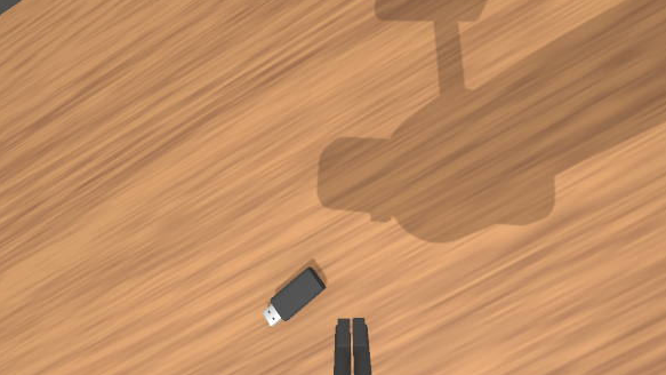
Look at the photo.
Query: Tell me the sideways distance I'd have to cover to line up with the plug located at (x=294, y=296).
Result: 3.7cm left, roughly.
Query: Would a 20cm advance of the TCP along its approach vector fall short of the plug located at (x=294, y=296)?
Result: no
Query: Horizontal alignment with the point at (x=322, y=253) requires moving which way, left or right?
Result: Left, judging by the image.
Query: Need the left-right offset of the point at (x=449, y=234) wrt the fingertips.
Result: Roughly 6.7cm right.
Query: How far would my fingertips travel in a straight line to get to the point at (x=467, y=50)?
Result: 21.2cm from the fingertips.
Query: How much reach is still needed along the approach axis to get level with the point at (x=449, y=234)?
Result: Still 9.2cm.
